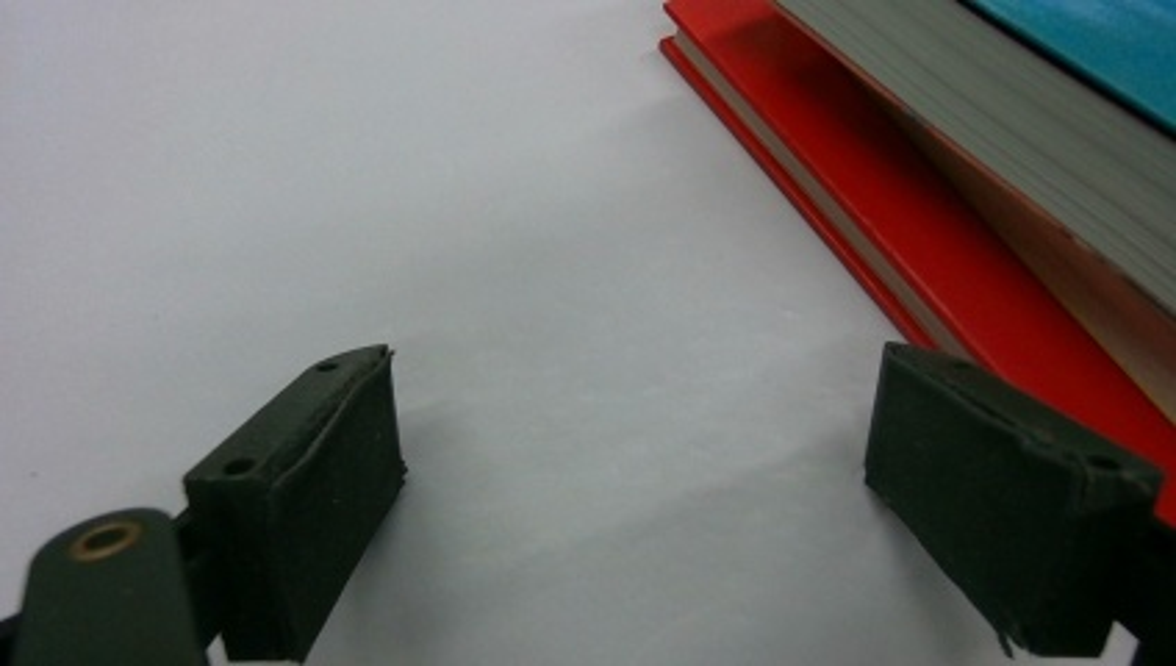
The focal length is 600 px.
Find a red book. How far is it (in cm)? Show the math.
Location: (966, 301)
Edges: (866, 288), (962, 200)
Span in pixels = √((962 - 866)² + (288 - 200)²) = 130 px
Actual span ≈ 2.4 cm
Depth = focal length · actual span / span in pixels = 600 · 2.4 / 130 = 11.1 cm
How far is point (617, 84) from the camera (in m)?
0.148
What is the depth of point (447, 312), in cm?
11.7
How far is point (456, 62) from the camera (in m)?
0.152
